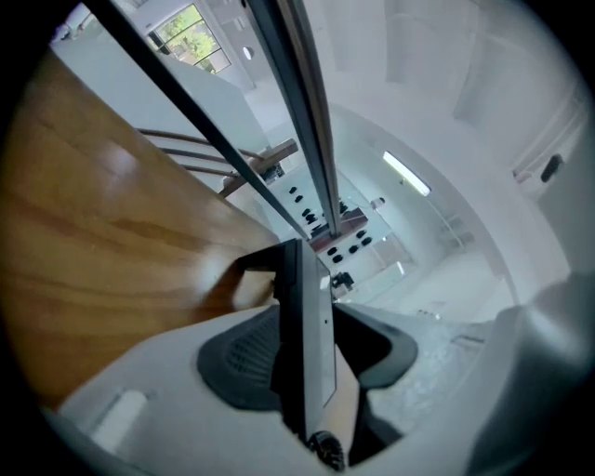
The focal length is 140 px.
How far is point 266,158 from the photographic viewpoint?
5.553 feet

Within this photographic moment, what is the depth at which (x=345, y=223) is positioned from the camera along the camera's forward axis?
113.2 cm

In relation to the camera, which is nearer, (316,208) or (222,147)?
(222,147)

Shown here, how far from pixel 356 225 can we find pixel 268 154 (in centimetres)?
147.0

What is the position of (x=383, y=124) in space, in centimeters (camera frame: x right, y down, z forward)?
(101.5, -142.0, 134.3)

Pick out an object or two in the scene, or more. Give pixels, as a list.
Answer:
- dark handset (304, 279)

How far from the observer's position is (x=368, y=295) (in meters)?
3.00

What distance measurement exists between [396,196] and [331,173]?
331.1cm

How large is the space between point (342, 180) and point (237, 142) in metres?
2.82

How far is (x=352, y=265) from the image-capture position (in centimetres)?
362.9

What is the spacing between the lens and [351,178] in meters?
3.40

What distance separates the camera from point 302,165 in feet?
11.83

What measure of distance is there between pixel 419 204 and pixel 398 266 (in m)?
1.57

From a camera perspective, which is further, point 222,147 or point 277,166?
point 277,166

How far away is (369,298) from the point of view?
2890mm

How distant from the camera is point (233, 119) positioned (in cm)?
121.0

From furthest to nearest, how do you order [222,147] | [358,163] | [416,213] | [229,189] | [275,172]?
[275,172]
[358,163]
[416,213]
[229,189]
[222,147]

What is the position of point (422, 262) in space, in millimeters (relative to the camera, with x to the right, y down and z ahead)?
(2655, 580, 2541)
